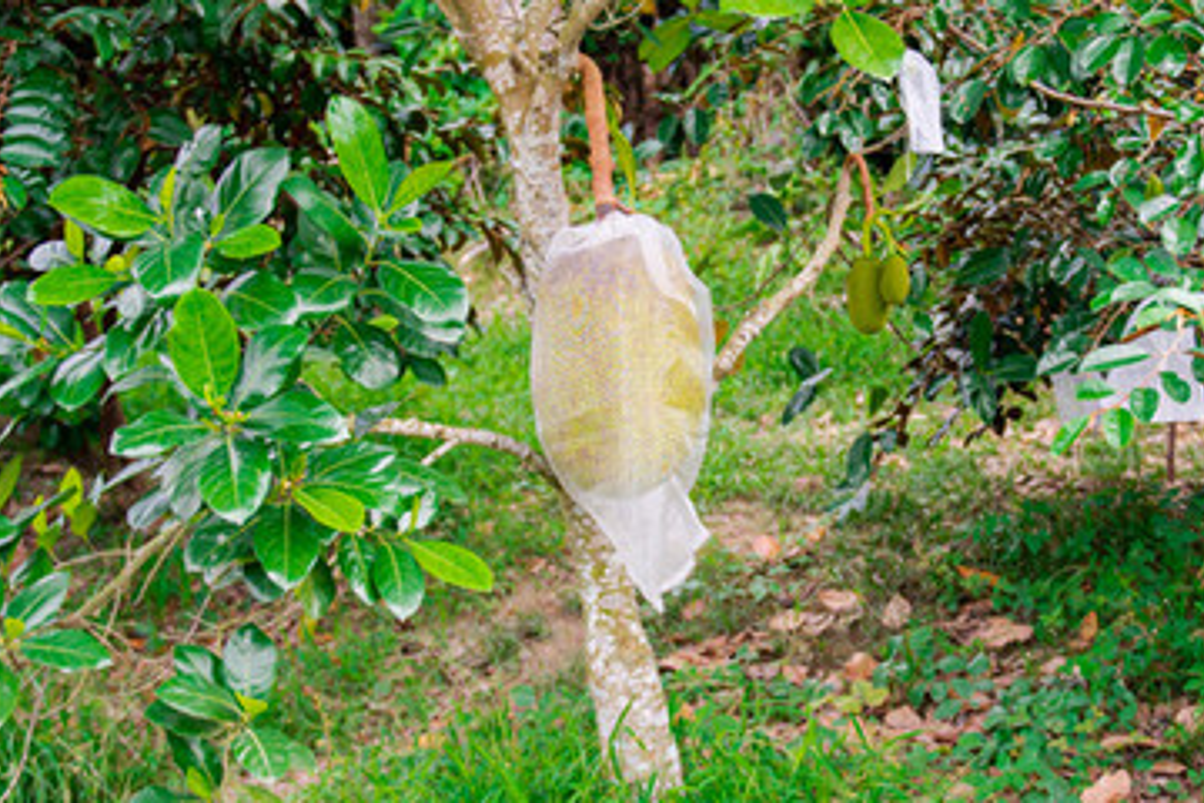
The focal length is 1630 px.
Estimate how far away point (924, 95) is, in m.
1.928
